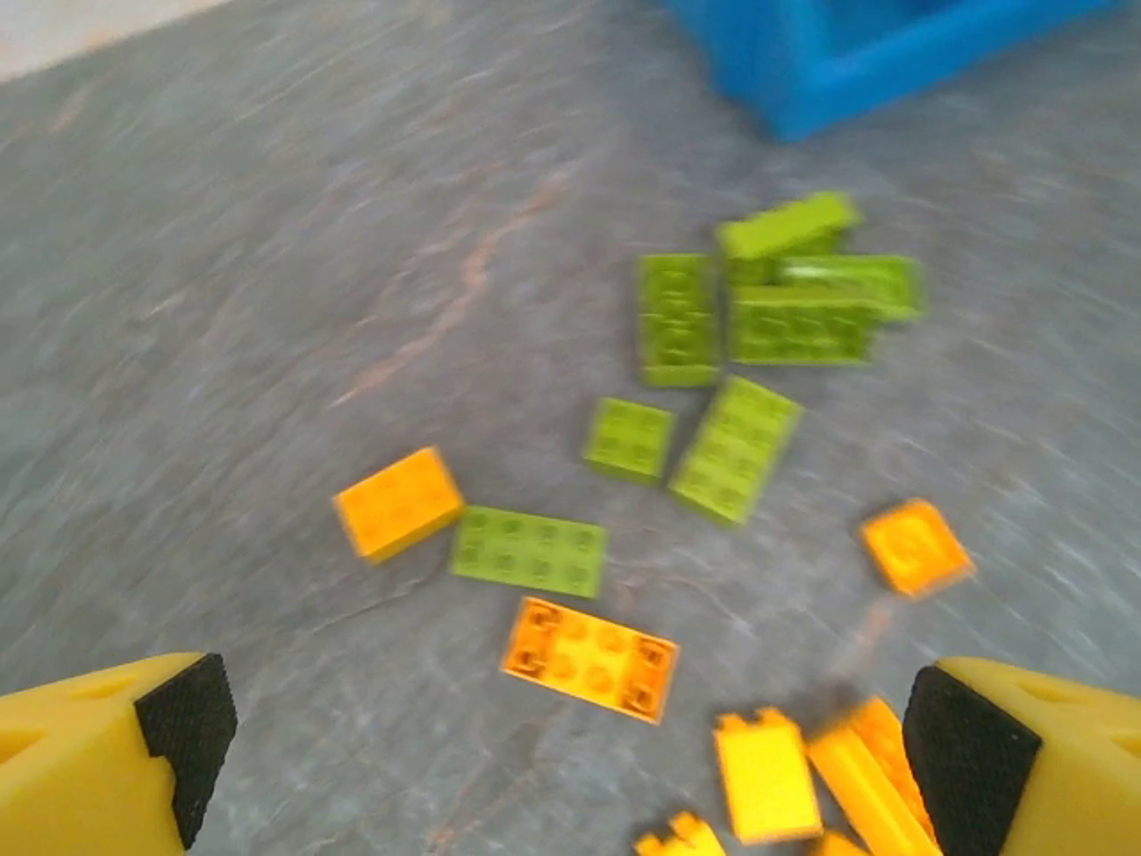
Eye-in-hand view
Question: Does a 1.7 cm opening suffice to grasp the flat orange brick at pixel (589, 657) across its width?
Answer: no

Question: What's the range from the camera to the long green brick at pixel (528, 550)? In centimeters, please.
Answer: 31 cm

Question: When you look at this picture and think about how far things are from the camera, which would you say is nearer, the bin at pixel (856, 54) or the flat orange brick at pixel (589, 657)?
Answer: the flat orange brick

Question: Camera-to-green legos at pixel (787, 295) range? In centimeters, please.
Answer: 32 cm

